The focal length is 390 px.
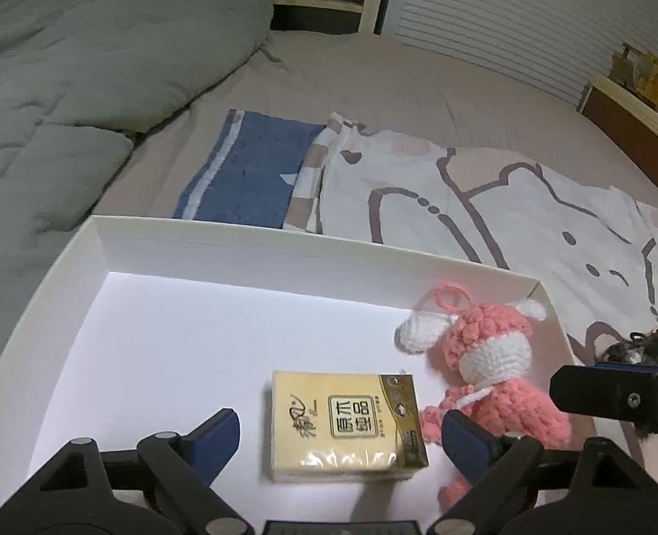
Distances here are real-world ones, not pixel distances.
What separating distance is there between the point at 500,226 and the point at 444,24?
0.786m

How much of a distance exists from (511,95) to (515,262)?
638 millimetres

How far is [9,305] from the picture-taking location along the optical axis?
184mm

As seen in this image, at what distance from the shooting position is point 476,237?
1.088ft

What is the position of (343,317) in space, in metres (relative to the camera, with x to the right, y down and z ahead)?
(0.009, 0.032, 0.245)

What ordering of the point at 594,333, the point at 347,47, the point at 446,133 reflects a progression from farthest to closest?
the point at 347,47, the point at 446,133, the point at 594,333

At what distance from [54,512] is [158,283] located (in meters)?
0.209

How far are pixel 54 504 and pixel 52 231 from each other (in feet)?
0.834

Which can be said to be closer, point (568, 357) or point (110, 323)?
point (568, 357)

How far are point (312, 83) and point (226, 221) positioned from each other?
0.384m

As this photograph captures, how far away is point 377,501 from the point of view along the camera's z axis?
16.3 cm

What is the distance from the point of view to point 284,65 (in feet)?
2.081

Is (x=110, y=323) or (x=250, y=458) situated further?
(x=110, y=323)

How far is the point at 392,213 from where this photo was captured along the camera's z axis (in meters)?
0.331

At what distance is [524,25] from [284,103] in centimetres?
77.3

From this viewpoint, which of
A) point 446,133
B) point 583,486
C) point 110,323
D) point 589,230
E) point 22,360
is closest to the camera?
point 583,486

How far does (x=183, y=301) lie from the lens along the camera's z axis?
238mm

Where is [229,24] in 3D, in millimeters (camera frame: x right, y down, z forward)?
(-178, -443, 581)

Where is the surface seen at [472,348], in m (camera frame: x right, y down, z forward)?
(0.079, 0.043, 0.200)

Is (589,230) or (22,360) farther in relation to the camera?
(589,230)

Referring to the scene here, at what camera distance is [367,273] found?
0.793 feet

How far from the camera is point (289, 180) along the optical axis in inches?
13.60

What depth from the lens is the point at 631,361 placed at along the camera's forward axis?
21.6cm
